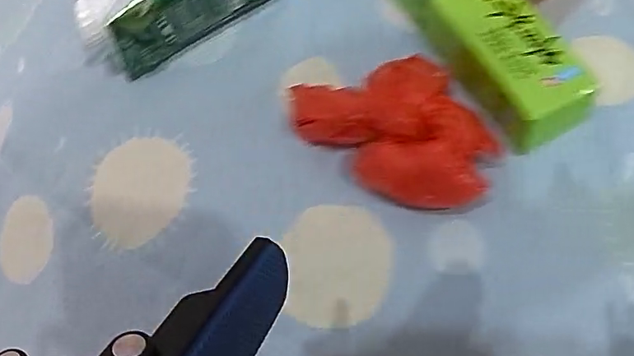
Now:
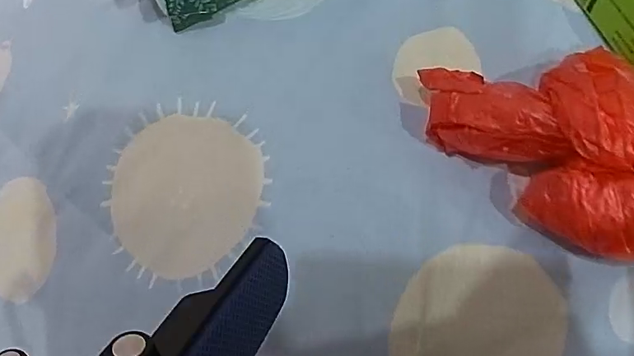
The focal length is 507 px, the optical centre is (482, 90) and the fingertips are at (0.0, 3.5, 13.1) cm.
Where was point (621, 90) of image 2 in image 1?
[410, 81]
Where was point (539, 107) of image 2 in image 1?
[361, 100]
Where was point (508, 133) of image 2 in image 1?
[341, 122]
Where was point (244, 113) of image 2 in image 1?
[180, 132]
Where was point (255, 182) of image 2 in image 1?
[186, 177]
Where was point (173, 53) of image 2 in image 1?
[129, 96]
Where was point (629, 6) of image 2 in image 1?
[441, 21]
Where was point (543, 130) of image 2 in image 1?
[362, 116]
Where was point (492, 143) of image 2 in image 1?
[334, 131]
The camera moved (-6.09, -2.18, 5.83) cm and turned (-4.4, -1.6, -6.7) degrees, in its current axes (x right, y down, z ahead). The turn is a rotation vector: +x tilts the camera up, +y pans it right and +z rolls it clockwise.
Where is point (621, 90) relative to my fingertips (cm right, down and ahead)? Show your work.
In image 1: (410, 81)
Lens distortion: small
With the camera's turn undone = (410, 81) rotated by (4.4, 1.6, 6.7) degrees = (428, 35)
Shift in x = 428 - 621 = -193 px
Pixels from centre = 428 - 482 = -54 px
Depth = (focal length * move right - pixels from centre * move ahead) / shift = (507 * (-6.09) - (-54) * 5.83) / (-193) = (-3087.63 - (-314.82)) / (-193) = -2772.81 / (-193) = 14.4 cm
Right of the camera = (x - centre x) * depth / focal length = (621 - 482) * 14.4 / 507 = 3.9 cm
Down from the camera = (y - centre y) * depth / focal length = (90 - 90) * 14.4 / 507 = 0.0 cm
From the fingertips = (right, down, depth) - fingertips = (3.9, 0.0, 14.4) - (0.0, 3.5, 13.1) = (3.9, -3.5, 1.3) cm
Is that point where the fingertips would close? no
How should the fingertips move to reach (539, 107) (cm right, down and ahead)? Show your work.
In image 1: (361, 100)
Lens distortion: small
With the camera's turn undone = (361, 100) rotated by (4.4, 1.6, 6.7) degrees = (377, 48)
Shift in x = 377 - 539 = -162 px
Pixels from centre = 377 - 482 = -105 px
Depth = (focal length * move right - pixels from centre * move ahead) / shift = (507 * (-6.09) - (-105) * 5.83) / (-162) = (-3087.63 - (-612.15)) / (-162) = -2475.48 / (-162) = 15.3 cm
Right of the camera = (x - centre x) * depth / focal length = (539 - 482) * 15.3 / 507 = 1.7 cm
Down from the camera = (y - centre y) * depth / focal length = (107 - 90) * 15.3 / 507 = 0.5 cm
From the fingertips = (right, down, depth) - fingertips = (1.7, 0.5, 15.3) - (0.0, 3.5, 13.1) = (1.7, -3.0, 2.2) cm
Is that point where the fingertips would close? no
